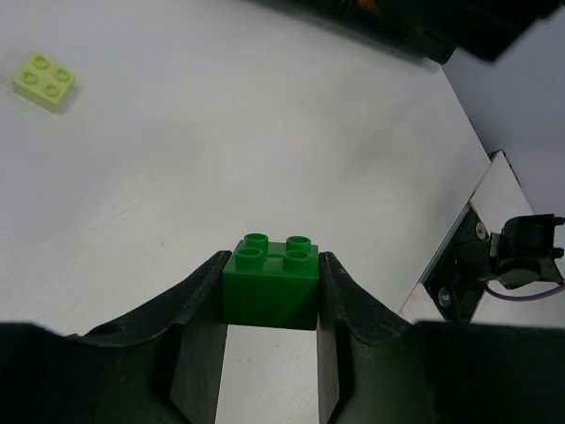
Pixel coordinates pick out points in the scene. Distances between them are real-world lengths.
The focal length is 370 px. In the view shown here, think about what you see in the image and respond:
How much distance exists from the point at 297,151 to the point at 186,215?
16.0cm

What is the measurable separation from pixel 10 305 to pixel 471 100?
78.1 centimetres

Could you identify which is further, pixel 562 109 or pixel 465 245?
pixel 562 109

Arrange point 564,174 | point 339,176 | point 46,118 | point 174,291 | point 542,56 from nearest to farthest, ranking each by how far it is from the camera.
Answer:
point 174,291 < point 46,118 < point 339,176 < point 542,56 < point 564,174

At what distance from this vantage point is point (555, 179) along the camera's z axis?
0.708m

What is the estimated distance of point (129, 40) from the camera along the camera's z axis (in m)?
0.346

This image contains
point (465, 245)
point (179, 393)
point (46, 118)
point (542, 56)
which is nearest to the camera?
point (179, 393)

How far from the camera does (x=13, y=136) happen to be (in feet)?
0.916

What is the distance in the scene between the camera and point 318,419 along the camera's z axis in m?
0.387

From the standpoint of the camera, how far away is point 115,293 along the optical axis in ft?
0.981

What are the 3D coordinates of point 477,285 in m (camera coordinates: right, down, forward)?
(0.320, 0.120, 0.602)

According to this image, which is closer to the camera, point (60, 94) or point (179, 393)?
point (179, 393)

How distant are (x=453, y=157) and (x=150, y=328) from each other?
2.160ft

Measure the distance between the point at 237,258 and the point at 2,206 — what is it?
23.9cm

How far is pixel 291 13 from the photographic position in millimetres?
475

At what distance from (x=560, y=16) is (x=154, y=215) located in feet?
2.195

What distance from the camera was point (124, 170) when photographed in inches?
12.67

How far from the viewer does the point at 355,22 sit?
0.507 meters

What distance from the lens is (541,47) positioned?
23.92 inches

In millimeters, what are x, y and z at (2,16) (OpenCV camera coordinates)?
(-220, -153, 291)

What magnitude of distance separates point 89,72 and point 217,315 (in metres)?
0.295

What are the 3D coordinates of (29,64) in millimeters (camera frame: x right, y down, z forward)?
(-190, -111, 278)

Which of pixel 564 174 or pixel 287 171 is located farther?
pixel 564 174
